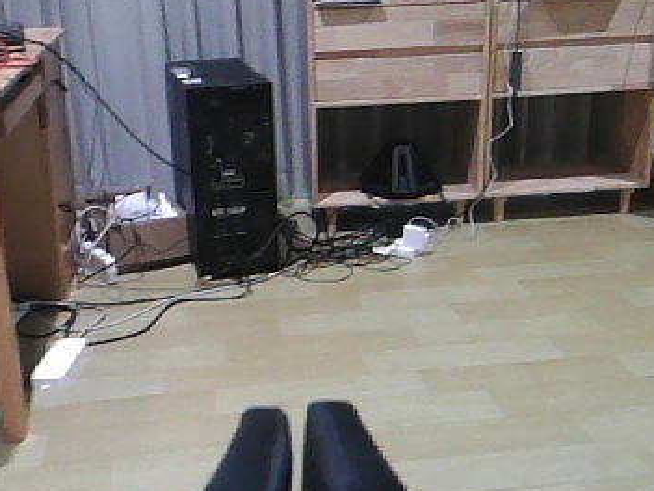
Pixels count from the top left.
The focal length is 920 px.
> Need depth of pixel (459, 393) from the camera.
1997 mm
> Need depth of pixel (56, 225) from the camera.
2567 mm
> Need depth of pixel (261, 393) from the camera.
2088 mm
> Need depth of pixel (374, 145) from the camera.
3375 mm
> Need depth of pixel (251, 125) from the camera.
2633 mm
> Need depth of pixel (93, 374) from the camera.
2189 mm
